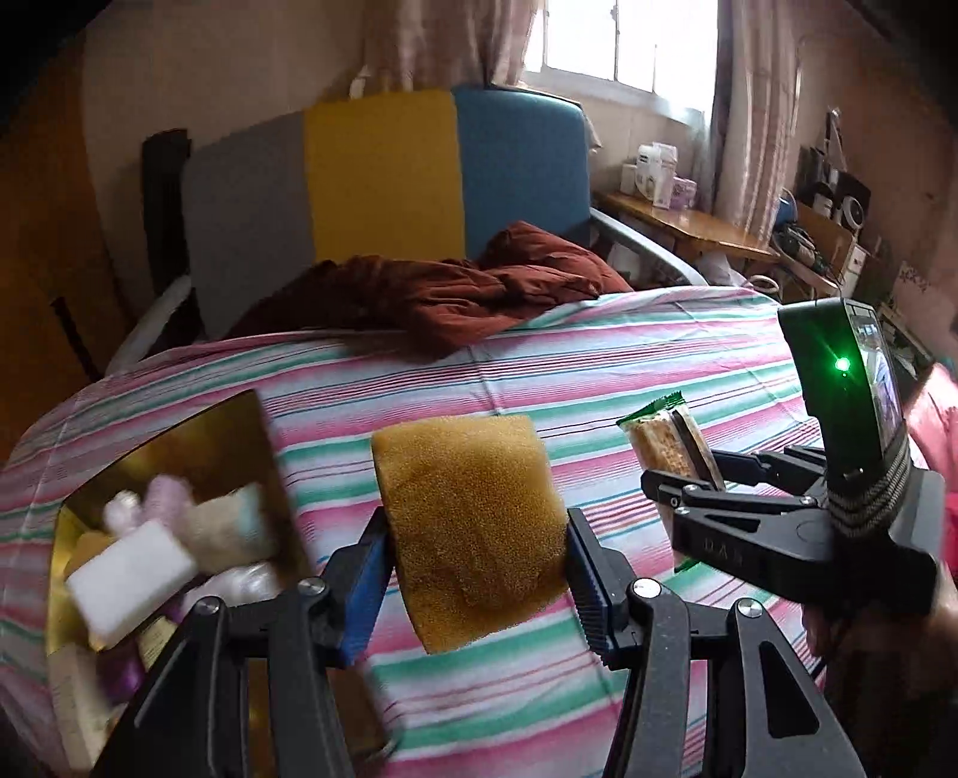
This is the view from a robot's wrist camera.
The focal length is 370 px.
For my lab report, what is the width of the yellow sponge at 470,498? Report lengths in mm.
Around 52mm.
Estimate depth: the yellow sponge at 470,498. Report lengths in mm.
Around 108mm.
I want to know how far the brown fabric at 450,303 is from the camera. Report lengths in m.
Around 0.392m.
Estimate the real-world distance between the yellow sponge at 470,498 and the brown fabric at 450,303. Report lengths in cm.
Around 32.3cm.
